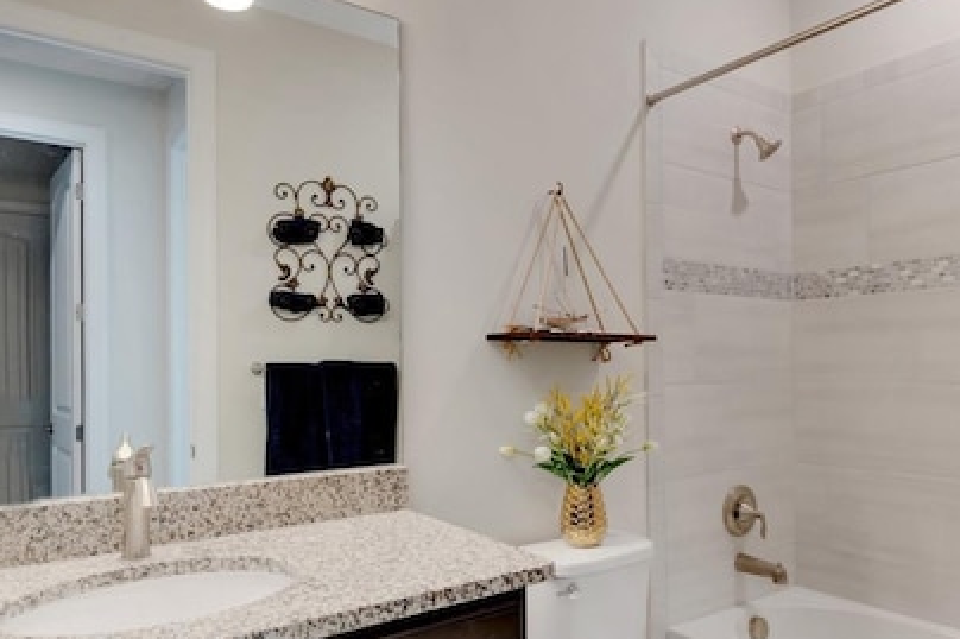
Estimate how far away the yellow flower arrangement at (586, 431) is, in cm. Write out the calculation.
Opposite edges: (502, 448), (653, 447)
Real size ≈ 37.3 cm
Apparent size = √((653 − 502)² + (448 − 447)²) = 151 px
Focal length ≈ 720 px
Depth = focal length × real size / apparent size = 720 × 37.3 / 151 = 177.9 cm
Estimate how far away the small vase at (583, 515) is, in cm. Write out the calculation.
Opposite edges: (583, 485), (583, 548)
Real size ≈ 15.4 cm
Apparent size = 548 − 485 = 63 px
Depth = focal length × real size / apparent size = 720 × 15.4 / 63 = 176.0 cm
